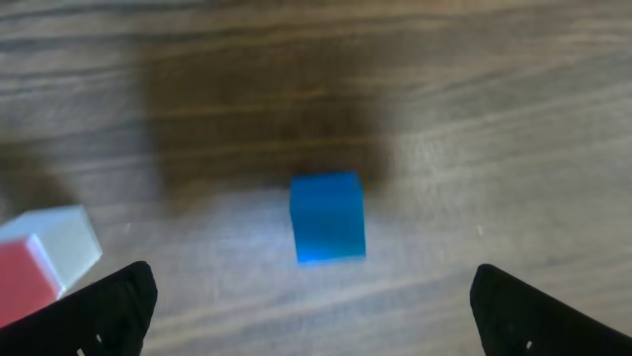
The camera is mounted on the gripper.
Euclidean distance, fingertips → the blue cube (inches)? ~1 inch.
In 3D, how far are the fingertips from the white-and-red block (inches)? ~4 inches.
